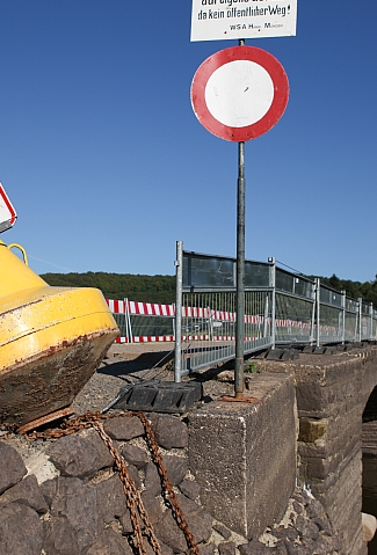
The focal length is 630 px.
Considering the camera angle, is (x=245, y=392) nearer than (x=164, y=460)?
No

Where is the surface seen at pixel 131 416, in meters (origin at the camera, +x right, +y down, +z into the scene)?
(-0.32, 0.77, 3.49)

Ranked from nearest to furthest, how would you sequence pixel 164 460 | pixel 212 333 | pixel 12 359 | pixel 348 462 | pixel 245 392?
pixel 12 359, pixel 164 460, pixel 245 392, pixel 212 333, pixel 348 462

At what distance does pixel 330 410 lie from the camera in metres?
5.92

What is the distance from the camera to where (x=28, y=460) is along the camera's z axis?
114 inches

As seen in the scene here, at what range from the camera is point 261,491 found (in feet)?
12.9

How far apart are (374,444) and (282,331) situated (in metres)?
16.8

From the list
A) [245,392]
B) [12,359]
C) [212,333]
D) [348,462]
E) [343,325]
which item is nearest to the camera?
[12,359]

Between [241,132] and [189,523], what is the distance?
7.95 feet

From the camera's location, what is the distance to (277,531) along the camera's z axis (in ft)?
13.7

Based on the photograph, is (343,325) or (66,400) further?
(343,325)

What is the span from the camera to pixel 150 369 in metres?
6.31

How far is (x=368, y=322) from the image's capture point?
1638 centimetres

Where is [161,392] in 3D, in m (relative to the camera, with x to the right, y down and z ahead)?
(-0.16, 0.69, 3.77)

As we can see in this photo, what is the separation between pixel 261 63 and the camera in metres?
4.13

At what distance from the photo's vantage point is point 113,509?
307cm

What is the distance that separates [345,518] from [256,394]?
3.46 metres

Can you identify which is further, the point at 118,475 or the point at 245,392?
the point at 245,392

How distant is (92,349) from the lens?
10.3ft

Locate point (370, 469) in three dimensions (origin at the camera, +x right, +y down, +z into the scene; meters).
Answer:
(6.05, 6.41, 21.20)

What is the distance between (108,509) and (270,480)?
1573 mm

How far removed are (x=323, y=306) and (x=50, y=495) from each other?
26.3 ft

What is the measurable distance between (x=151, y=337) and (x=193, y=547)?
10.8m
